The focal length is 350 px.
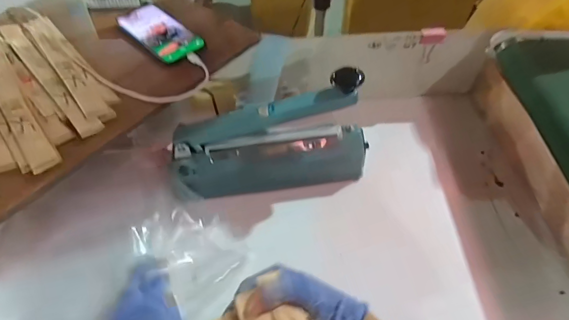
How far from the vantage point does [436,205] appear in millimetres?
575

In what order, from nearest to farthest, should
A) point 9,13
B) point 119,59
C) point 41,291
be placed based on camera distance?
point 41,291, point 119,59, point 9,13

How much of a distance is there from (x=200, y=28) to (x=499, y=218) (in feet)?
1.93

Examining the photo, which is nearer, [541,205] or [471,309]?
[471,309]

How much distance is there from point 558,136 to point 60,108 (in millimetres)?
678

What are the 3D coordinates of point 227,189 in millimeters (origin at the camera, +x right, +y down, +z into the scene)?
(-85, 44, 531)

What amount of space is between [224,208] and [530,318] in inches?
17.37

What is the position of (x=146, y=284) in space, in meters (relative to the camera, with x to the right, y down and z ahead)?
(-0.155, 0.140, 0.397)

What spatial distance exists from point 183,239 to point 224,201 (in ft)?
0.26

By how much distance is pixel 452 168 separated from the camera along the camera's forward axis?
0.65 meters

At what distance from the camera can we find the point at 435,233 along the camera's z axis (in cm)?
55.3

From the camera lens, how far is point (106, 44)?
1.958 feet

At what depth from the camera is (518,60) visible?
0.57 metres

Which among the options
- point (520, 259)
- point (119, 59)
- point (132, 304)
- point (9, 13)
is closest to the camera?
point (132, 304)

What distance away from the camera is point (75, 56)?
0.56 m

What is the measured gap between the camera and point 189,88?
0.52 meters

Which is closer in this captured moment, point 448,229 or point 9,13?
point 448,229

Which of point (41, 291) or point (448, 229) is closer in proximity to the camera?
point (41, 291)

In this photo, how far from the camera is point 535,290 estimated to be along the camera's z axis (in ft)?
1.60

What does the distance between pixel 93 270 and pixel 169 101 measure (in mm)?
257

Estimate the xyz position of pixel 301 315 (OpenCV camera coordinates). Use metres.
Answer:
(0.016, 0.148, 0.335)

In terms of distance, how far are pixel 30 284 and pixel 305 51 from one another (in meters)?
0.56

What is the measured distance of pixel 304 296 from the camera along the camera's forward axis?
1.117ft
